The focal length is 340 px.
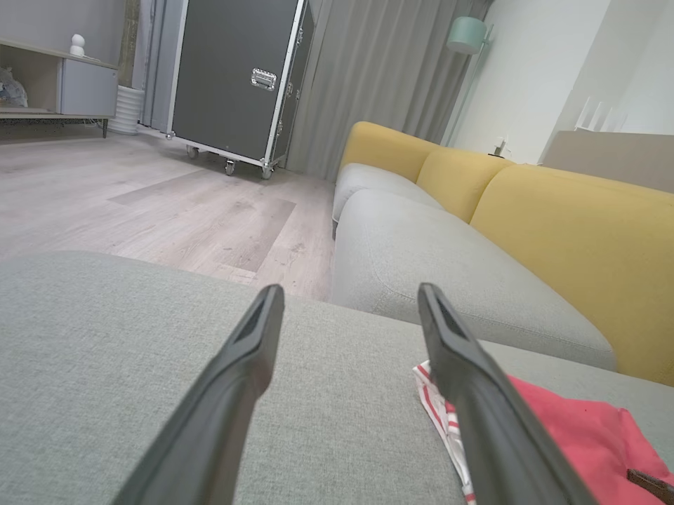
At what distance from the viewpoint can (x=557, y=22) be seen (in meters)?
1.93

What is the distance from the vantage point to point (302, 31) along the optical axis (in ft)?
8.03

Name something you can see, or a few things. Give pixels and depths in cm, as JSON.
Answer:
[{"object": "garment", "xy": [573, 421], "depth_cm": 24.7}]

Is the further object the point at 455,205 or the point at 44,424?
the point at 455,205

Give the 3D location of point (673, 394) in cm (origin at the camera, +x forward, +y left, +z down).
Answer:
(47.2, -50.9, 21.5)

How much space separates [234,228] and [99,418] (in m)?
1.45

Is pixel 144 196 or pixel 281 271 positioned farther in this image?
pixel 144 196

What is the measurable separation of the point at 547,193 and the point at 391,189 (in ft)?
2.66

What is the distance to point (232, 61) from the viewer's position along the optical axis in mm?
2289

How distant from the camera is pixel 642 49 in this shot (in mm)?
1570

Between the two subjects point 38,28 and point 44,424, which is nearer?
point 44,424

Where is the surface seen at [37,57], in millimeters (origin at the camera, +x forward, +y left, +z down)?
(1920, 1676, -1093)

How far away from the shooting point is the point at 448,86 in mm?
3374

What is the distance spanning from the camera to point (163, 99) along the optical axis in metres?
3.28

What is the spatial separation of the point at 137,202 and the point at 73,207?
272 mm

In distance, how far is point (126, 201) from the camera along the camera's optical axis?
151.6cm

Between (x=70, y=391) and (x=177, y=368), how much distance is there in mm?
63

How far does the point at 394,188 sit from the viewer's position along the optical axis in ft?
6.24
